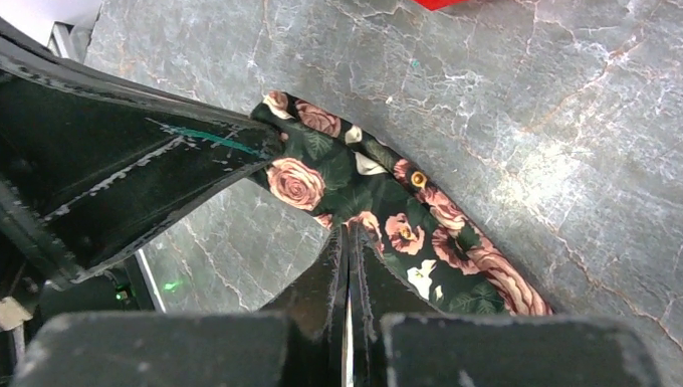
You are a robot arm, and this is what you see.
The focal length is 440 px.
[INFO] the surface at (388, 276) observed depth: 9.7 cm
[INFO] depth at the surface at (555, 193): 14.2 cm
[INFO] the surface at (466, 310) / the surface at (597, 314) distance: 4.1 cm
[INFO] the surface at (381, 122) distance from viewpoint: 18.8 cm
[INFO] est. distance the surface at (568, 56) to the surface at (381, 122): 7.7 cm
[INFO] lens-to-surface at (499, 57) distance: 15.3 cm
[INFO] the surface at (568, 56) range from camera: 13.7 cm
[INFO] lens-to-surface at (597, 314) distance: 13.5 cm
